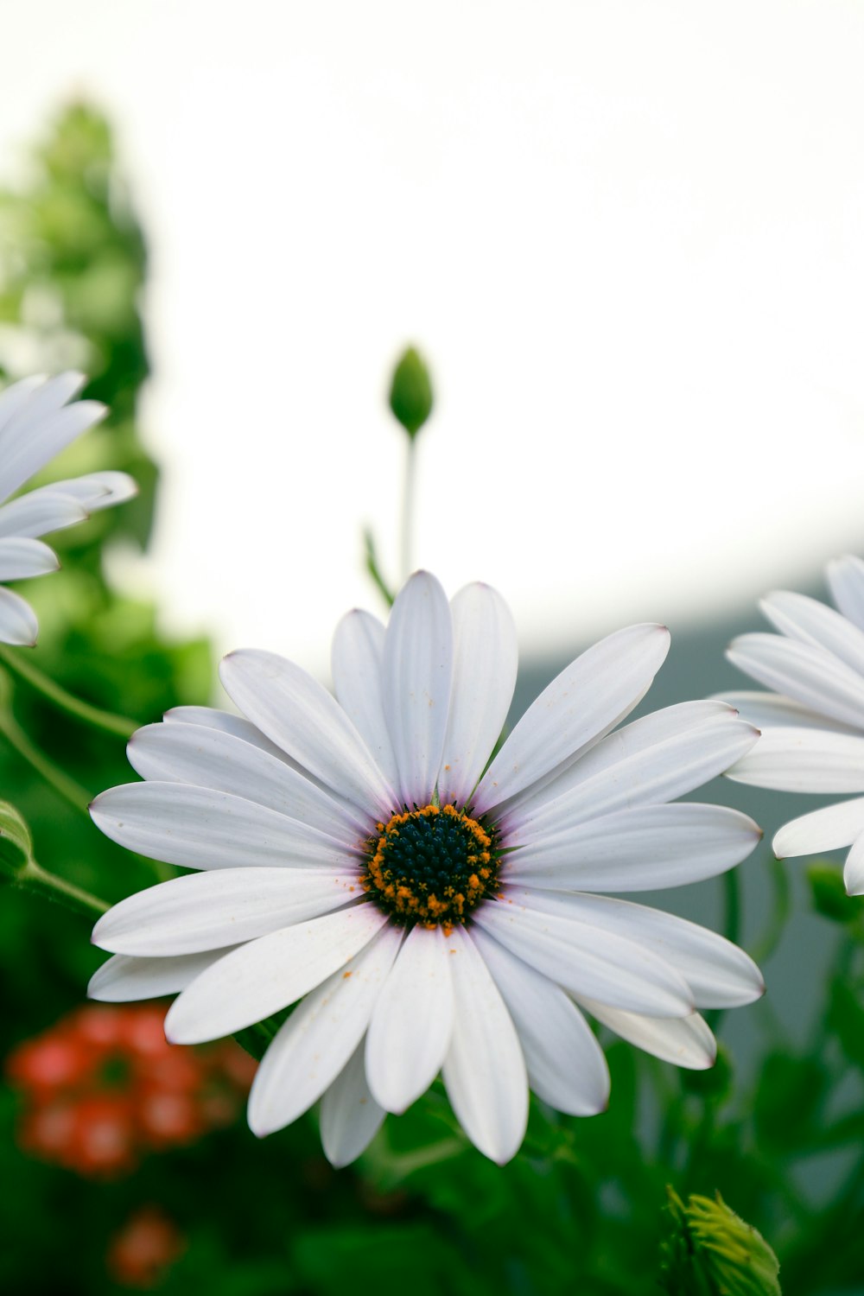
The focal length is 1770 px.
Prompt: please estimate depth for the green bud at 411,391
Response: approx. 8.3 inches

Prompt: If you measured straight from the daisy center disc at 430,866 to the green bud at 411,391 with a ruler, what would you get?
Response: approx. 2.6 inches

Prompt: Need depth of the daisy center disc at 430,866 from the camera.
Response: approx. 6.7 inches

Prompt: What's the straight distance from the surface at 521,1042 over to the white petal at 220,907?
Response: approx. 1.1 inches

